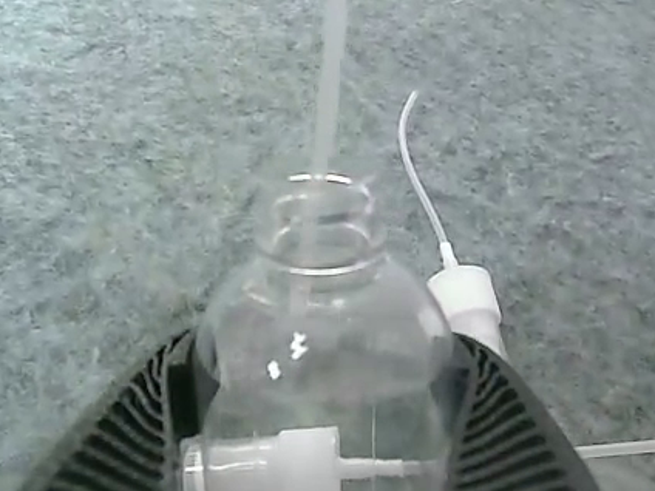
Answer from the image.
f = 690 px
Looking through the camera, the spot at (388, 436) is about 12 centimeters away.
From the lens, the spot at (200, 10) is about 31 centimeters away.
The 3D distance between the spot at (261, 175) and the spot at (153, 434) comes to 16 centimeters.
